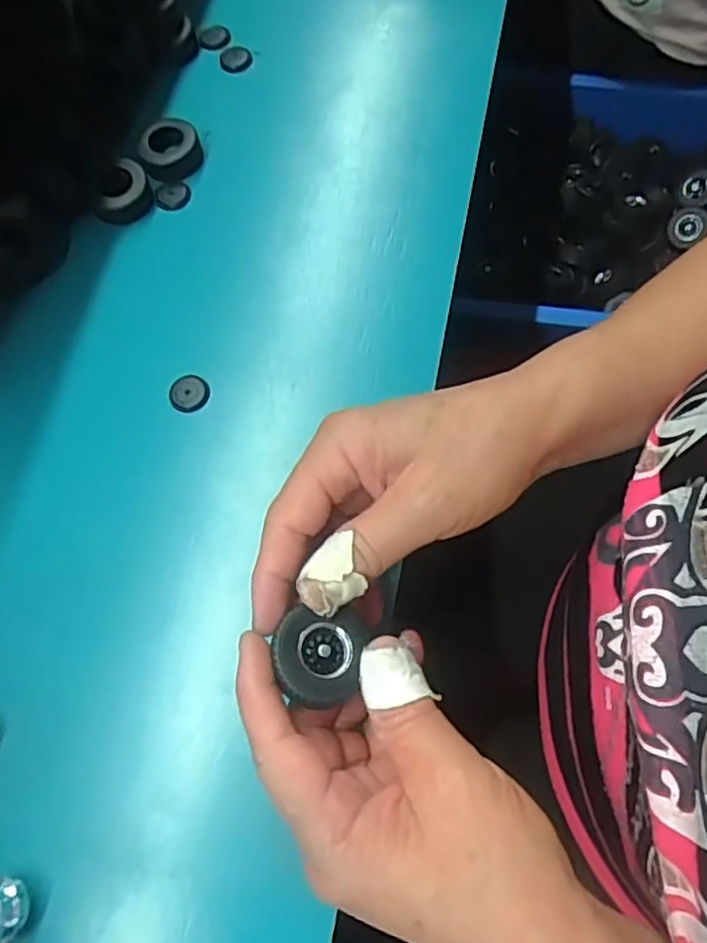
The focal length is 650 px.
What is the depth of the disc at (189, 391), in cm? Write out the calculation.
Edges: (168, 394), (210, 394)
Real size: about 2.3 cm
Size in the image = 210 - 168 = 42 px
Distance = focal length * real size / size in the image = 650 * 2.3 / 42 = 35.6 cm
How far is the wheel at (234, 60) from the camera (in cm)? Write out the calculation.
Edges: (219, 60), (252, 60)
Real size: about 2.4 cm
Size in the image = 252 - 219 = 33 px
Distance = focal length * real size / size in the image = 650 * 2.4 / 33 = 47.3 cm
